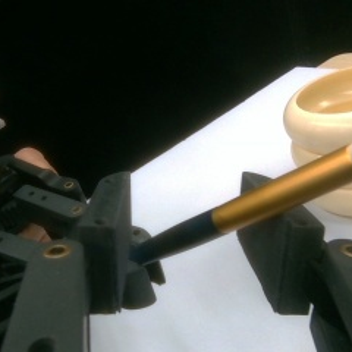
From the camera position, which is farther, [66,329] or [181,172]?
[181,172]

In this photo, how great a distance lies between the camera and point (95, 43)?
759 mm

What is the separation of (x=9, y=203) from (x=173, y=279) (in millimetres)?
177

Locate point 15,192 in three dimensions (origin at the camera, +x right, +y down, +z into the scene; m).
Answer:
(-0.085, 0.009, 0.163)

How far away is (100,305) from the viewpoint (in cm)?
7.4

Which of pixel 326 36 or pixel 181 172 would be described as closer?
pixel 181 172

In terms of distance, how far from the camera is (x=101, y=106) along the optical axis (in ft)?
2.692

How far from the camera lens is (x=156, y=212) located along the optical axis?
0.385 m

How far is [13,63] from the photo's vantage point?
69.5 centimetres

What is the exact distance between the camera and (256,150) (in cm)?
40.9

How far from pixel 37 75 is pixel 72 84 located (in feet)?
0.271

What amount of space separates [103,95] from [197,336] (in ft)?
2.255

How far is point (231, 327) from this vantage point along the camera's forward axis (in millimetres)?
239

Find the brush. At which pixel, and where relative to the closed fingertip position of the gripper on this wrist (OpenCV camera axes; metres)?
(279,192), offset (0.019, -0.003, -0.047)

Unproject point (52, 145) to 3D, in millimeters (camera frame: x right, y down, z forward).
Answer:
(-318, -77, 798)

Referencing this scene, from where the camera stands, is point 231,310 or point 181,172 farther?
point 181,172

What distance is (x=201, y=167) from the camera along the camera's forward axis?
16.66 inches
